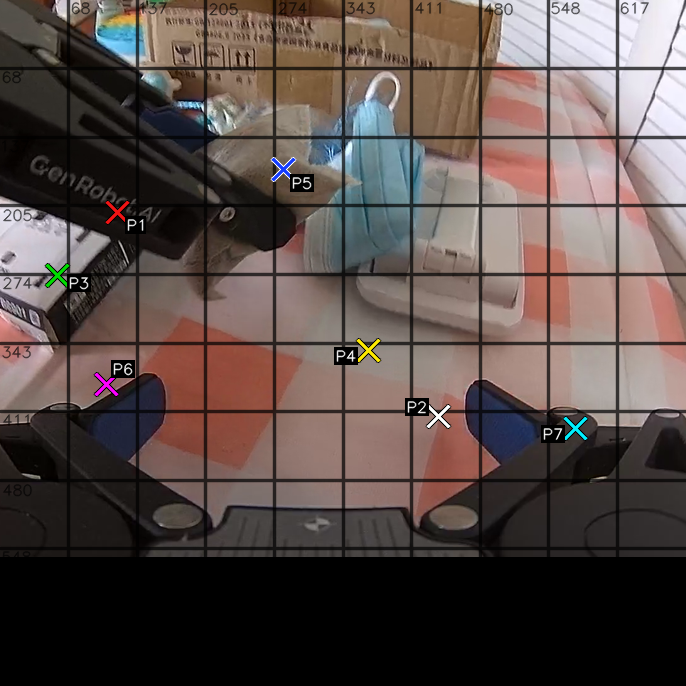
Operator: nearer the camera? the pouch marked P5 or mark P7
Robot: mark P7
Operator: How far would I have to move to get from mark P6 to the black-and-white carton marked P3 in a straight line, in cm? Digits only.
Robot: 5.2
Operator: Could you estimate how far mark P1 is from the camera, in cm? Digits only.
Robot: 9.3
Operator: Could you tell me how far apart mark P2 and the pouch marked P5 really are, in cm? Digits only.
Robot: 10.4
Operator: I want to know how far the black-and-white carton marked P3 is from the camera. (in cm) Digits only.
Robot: 16.9
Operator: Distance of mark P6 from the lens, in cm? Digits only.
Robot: 15.9
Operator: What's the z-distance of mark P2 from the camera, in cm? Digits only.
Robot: 16.4
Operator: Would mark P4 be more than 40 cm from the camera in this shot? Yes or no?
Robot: No.
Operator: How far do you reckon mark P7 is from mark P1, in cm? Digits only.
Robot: 10.6
